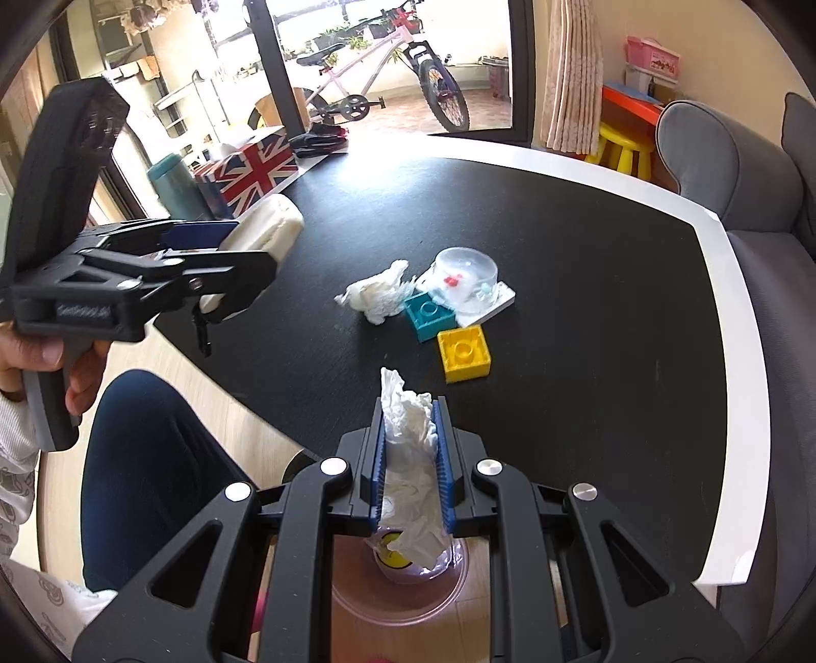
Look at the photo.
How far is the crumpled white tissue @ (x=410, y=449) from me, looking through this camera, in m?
Maybe 0.102 metres.
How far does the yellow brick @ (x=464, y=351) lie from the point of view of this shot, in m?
I'd say 0.217 metres.
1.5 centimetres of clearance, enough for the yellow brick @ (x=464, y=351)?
no
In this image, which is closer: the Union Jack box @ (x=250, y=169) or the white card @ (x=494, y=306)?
It looks like the white card is nearer.
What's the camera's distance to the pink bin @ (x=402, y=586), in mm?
The pink bin @ (x=402, y=586) sits about 448 millimetres away.
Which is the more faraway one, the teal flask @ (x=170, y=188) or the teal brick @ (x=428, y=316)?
Probably the teal flask.
